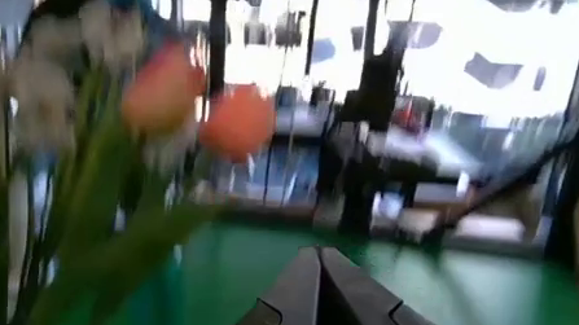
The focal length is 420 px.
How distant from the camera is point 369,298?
0.075m

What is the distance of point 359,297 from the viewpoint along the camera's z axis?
0.076 m

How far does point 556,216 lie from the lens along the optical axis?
74.0cm

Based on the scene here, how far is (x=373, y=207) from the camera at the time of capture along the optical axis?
2.562ft

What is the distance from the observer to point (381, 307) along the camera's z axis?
71mm

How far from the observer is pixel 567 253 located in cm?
74.0

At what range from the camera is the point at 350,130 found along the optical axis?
60.0 cm

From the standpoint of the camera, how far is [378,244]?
0.796 m

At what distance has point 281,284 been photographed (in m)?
0.080
